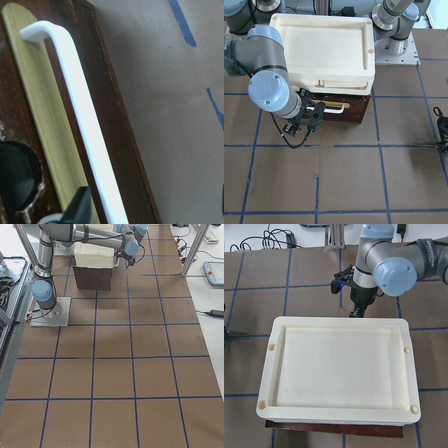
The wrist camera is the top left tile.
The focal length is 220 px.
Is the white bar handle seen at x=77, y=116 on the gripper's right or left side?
left
